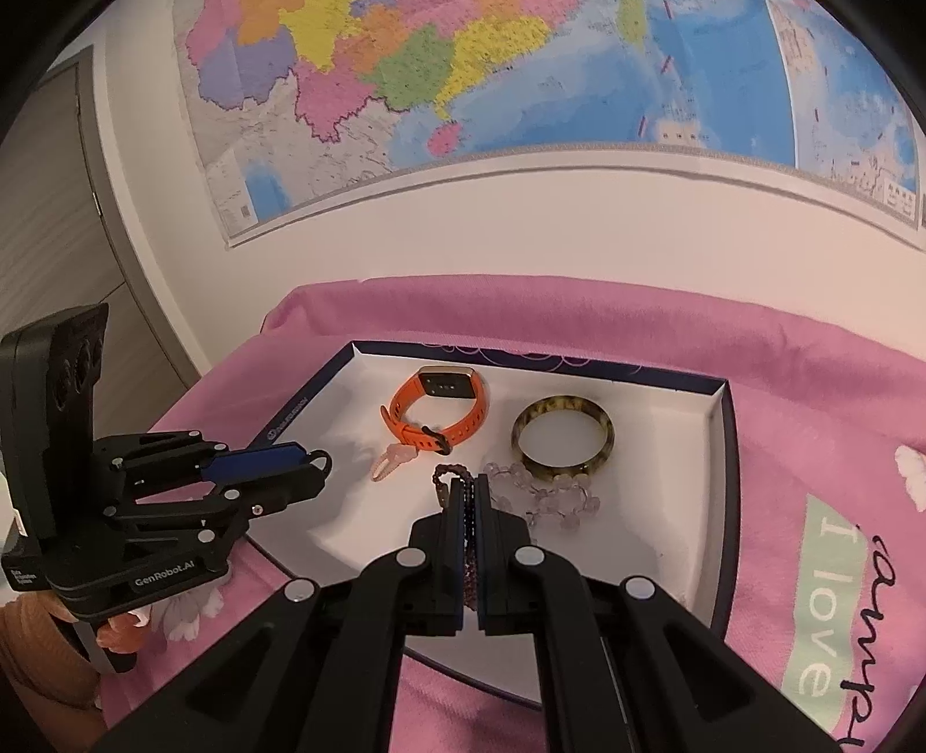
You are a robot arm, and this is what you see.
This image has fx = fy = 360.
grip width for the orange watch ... 6.8cm
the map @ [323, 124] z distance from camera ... 27.3cm
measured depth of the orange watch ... 25.4cm
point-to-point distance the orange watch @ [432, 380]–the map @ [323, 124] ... 31.1cm
